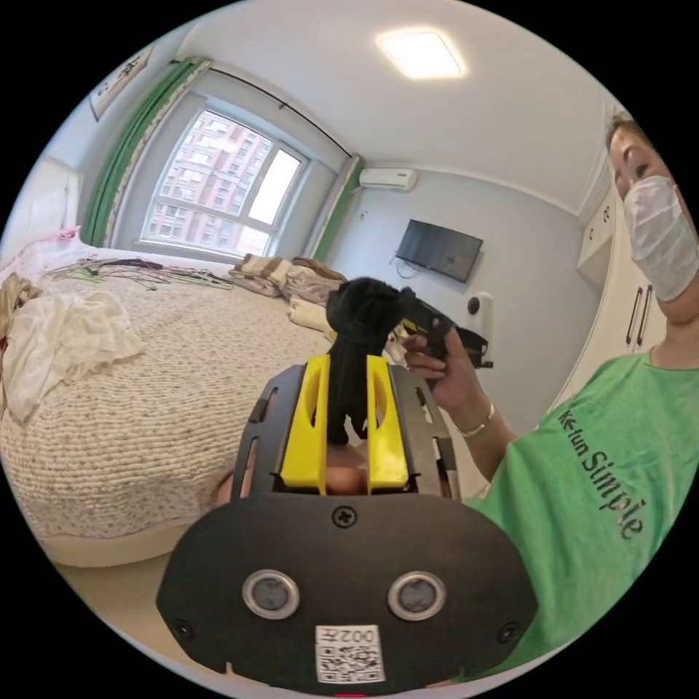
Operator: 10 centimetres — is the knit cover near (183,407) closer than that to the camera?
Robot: no
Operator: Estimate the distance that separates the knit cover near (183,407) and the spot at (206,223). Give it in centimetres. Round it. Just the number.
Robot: 291
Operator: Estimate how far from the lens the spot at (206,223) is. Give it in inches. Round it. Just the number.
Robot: 76
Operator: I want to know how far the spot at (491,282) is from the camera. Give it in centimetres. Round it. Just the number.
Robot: 198
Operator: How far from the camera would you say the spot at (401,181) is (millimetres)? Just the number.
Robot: 2226
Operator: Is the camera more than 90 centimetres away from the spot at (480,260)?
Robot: yes
